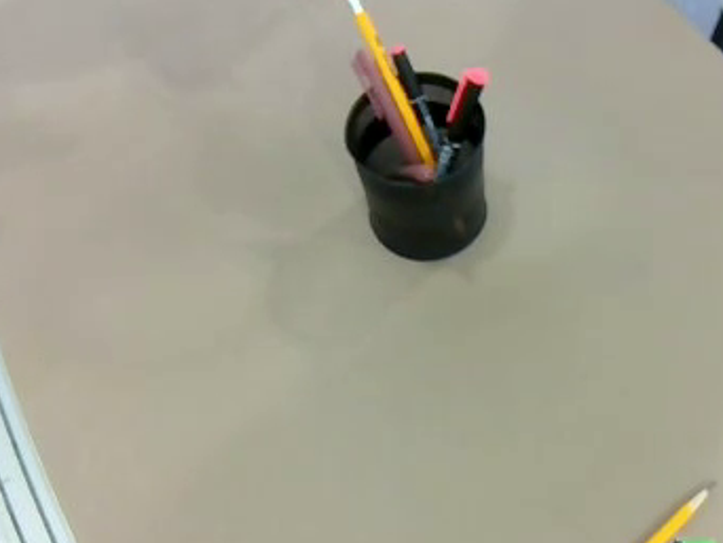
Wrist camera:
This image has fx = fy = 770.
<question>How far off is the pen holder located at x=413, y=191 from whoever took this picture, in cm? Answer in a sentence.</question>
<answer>The pen holder located at x=413, y=191 lies at roughly 43.8 cm from the camera.</answer>
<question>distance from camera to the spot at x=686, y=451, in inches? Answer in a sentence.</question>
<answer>The range from the camera to the spot at x=686, y=451 is 17.1 in.</answer>
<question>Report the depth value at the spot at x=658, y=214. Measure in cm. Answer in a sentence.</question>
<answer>From where the picture was taken, the spot at x=658, y=214 is about 50.6 cm away.</answer>
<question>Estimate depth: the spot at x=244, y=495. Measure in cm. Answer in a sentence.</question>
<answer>The distance between the lens and the spot at x=244, y=495 is 46.8 cm.</answer>
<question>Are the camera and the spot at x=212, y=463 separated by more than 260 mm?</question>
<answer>Yes.</answer>
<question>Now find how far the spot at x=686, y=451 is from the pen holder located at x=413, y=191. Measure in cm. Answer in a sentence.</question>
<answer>As the crow flies, the pen holder located at x=413, y=191 to the spot at x=686, y=451 is 23.0 cm.</answer>
